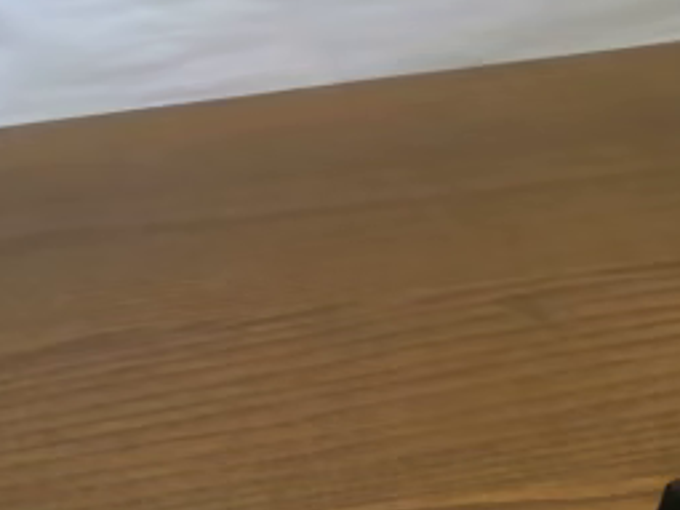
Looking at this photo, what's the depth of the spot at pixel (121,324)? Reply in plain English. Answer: The z-distance from the camera to the spot at pixel (121,324) is 416 mm.
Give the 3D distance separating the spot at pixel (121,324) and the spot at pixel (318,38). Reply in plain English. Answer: Taking depth into account, the spot at pixel (121,324) and the spot at pixel (318,38) are 295 mm apart.
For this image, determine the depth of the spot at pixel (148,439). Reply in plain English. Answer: The distance from the camera to the spot at pixel (148,439) comes out to 352 mm.
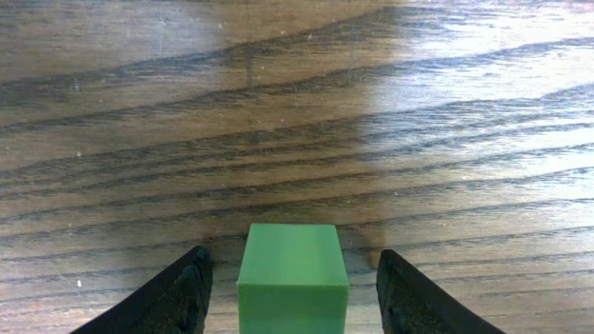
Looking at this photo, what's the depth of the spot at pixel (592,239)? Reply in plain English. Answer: The z-distance from the camera to the spot at pixel (592,239) is 101 mm.
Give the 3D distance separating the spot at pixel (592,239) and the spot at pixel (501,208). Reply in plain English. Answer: Taking depth into account, the spot at pixel (592,239) and the spot at pixel (501,208) are 34 mm apart.
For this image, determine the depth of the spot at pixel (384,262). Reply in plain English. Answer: The distance from the camera to the spot at pixel (384,262) comes out to 89 mm.
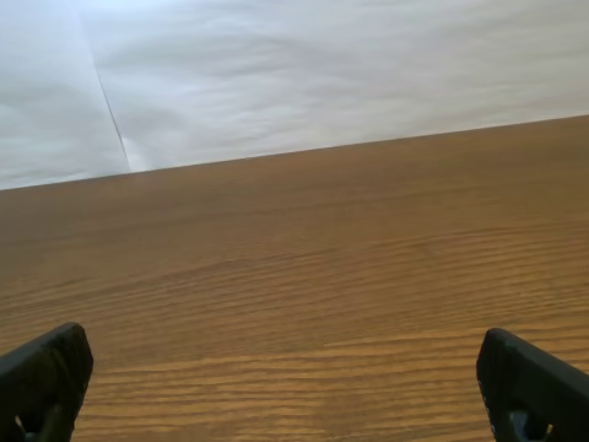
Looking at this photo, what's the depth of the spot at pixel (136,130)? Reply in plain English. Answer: The z-distance from the camera to the spot at pixel (136,130) is 605 mm.
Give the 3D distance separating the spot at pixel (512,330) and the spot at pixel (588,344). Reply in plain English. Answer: Taking depth into account, the spot at pixel (512,330) and the spot at pixel (588,344) are 49 mm apart.
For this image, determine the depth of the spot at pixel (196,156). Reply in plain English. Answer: The distance from the camera to the spot at pixel (196,156) comes out to 636 mm.
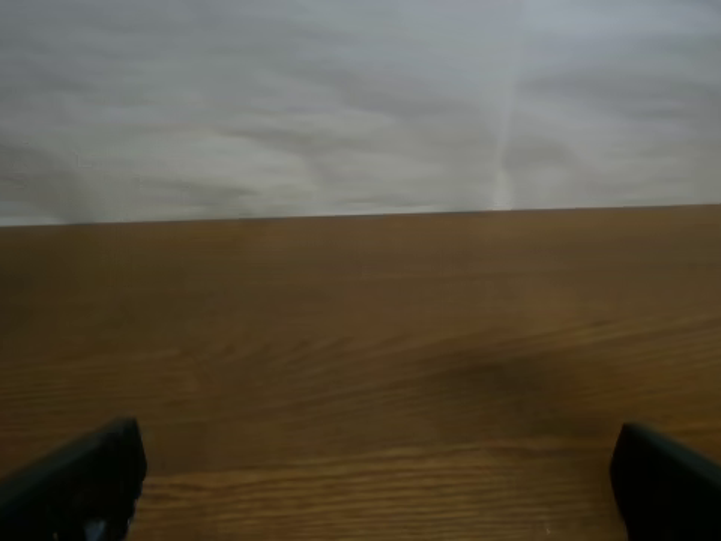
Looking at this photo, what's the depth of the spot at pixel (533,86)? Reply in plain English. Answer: The z-distance from the camera to the spot at pixel (533,86) is 594 mm.
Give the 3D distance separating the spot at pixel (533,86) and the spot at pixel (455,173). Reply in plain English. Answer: Taking depth into account, the spot at pixel (533,86) and the spot at pixel (455,173) are 141 mm apart.
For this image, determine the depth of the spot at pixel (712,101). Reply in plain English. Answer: The distance from the camera to the spot at pixel (712,101) comes out to 628 mm.
